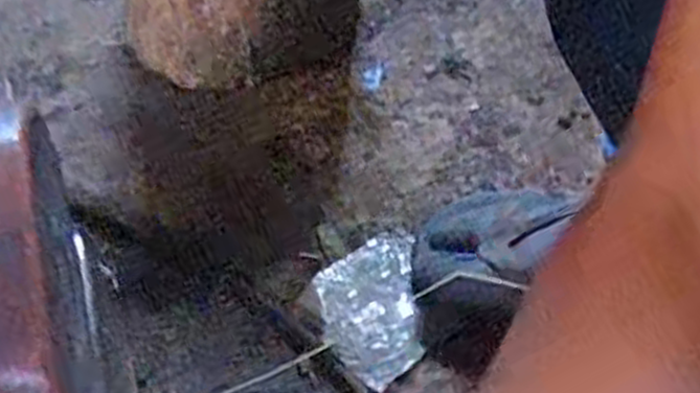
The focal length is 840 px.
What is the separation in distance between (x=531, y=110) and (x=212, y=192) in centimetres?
27.8

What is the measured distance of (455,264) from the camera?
53.0 cm

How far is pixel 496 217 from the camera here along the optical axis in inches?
22.15

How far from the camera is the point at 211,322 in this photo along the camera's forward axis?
534 mm

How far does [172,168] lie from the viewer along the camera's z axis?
0.641m

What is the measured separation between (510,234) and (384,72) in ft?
0.785

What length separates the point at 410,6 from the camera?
2.642 ft

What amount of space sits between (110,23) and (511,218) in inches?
16.17

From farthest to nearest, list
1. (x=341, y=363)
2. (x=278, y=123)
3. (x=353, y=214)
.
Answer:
(x=278, y=123) > (x=353, y=214) > (x=341, y=363)

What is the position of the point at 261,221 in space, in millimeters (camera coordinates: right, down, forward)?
(-63, 19, 600)

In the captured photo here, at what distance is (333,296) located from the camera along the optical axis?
541 millimetres

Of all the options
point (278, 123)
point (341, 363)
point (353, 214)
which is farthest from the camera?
point (278, 123)

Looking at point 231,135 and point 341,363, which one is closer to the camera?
point 341,363

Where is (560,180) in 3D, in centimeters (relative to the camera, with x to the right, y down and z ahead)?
(16.3, -1.2, 65.1)

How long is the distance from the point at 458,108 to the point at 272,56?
6.21 inches

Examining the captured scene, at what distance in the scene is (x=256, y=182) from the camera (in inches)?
24.86

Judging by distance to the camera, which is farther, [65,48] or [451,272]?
[65,48]

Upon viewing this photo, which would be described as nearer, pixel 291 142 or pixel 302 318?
pixel 302 318

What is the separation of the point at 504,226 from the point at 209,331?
20.4 cm

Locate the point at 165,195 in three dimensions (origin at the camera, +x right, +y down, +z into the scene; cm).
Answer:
(-13.4, 0.1, 61.7)

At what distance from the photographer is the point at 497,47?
2.528ft

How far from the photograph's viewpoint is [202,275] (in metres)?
0.562

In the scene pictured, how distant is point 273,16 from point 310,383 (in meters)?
0.301
